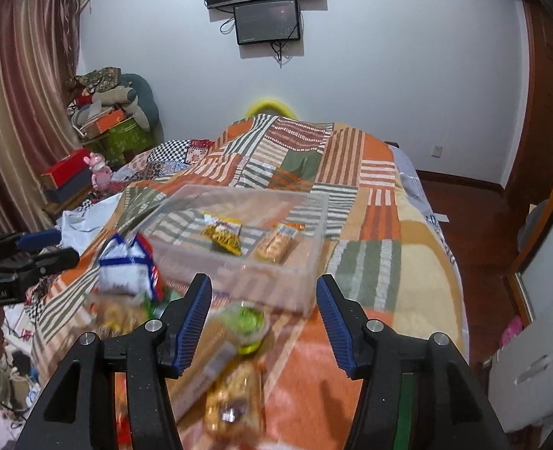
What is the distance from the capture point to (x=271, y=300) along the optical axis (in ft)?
0.892

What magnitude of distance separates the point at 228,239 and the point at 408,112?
1.608 metres

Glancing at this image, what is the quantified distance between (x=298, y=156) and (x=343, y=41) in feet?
3.594

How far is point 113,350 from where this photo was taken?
59mm

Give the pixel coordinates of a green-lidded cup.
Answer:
(244, 321)

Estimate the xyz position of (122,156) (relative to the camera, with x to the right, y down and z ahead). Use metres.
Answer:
(-1.073, -0.478, 1.351)

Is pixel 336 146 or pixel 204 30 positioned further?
pixel 204 30

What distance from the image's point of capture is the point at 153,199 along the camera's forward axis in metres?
0.449

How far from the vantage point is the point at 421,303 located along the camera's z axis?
0.253 m

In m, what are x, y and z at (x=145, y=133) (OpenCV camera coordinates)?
(-1.006, -0.712, 1.526)

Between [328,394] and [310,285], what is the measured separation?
11.6 cm

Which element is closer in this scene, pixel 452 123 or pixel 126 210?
pixel 126 210

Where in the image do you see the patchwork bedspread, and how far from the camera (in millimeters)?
(365, 214), 455 millimeters

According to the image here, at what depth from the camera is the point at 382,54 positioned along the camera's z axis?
110.4 centimetres

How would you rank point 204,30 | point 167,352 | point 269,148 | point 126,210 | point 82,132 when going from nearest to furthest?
point 167,352 < point 126,210 < point 269,148 < point 204,30 < point 82,132

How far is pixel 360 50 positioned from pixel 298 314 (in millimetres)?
1559

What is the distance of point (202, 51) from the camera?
4.105 ft

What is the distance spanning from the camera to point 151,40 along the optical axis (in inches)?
46.26

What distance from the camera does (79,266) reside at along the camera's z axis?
0.361 m

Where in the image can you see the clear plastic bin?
(269,275)
